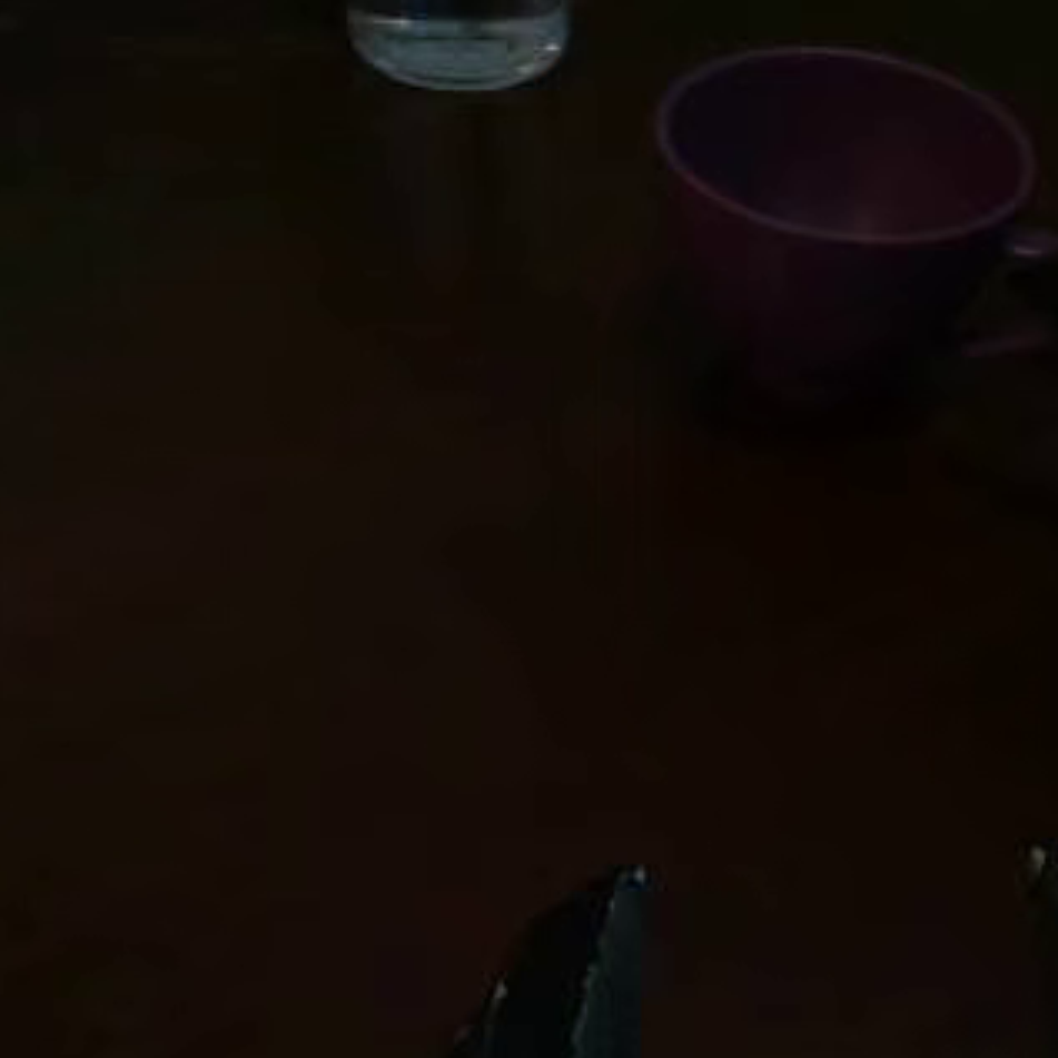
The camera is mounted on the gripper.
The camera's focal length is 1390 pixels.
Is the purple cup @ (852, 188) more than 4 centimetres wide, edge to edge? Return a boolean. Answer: true
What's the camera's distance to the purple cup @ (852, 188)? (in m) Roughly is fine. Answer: approx. 0.38 metres
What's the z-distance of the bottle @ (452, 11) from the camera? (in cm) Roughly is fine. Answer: approx. 45 centimetres
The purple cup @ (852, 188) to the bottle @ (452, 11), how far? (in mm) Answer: approx. 162 millimetres
